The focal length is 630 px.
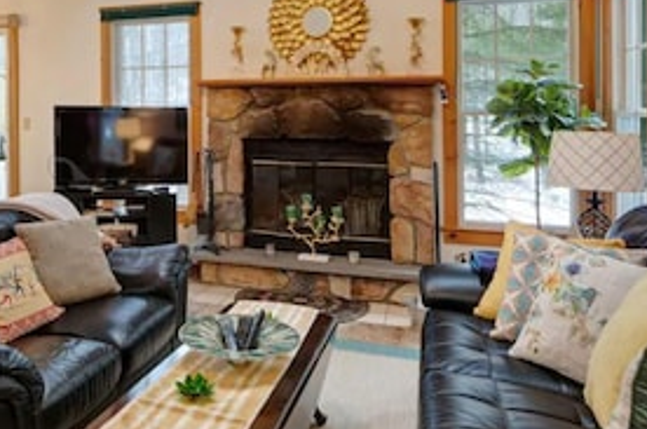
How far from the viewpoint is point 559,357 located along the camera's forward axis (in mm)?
2288

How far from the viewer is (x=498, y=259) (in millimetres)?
2984

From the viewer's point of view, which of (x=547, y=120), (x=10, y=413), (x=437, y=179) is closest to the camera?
(x=10, y=413)

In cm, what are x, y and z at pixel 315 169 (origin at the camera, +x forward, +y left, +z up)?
(483, 9, 35)

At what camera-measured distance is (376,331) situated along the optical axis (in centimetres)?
390

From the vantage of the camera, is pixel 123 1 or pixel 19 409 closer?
pixel 19 409

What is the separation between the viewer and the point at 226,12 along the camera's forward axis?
4.79 meters

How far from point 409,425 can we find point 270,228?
2367 mm

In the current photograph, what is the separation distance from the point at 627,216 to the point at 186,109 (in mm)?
3126

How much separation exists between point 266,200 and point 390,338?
1599mm

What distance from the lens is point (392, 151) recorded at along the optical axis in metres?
4.67

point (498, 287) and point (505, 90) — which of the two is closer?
point (498, 287)

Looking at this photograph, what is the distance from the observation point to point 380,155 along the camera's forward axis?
4.72m

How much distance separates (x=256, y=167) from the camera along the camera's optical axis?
4.92m

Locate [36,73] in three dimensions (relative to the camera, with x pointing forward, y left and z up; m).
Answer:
(5.07, 2.51, 1.22)

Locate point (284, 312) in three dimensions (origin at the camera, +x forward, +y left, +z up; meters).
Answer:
(2.60, 0.17, -0.38)

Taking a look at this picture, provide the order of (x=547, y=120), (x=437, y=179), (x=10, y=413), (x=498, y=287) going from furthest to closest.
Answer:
(x=437, y=179) > (x=547, y=120) > (x=498, y=287) > (x=10, y=413)

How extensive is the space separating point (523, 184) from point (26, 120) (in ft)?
13.1

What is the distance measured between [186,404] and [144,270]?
46.9 inches

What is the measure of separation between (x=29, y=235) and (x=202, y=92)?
2533 mm

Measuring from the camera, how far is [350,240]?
15.8ft

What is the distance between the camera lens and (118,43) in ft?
16.5

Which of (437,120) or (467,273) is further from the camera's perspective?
(437,120)
